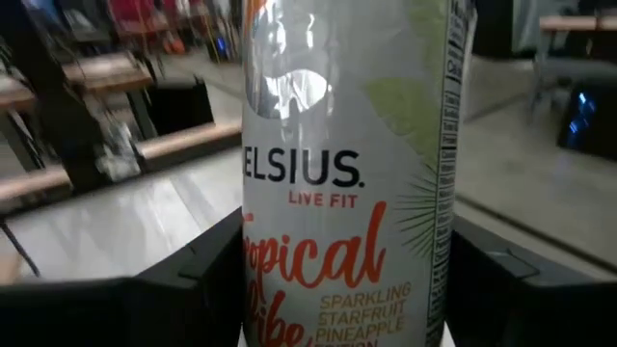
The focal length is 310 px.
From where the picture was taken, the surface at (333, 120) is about 0.065 meters away.
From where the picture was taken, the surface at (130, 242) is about 0.451 meters away.
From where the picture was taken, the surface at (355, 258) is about 0.066 meters away.
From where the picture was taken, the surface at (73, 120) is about 0.507 meters away.
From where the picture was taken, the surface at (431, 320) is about 0.075 meters away.
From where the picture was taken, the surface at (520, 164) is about 2.220 meters away.
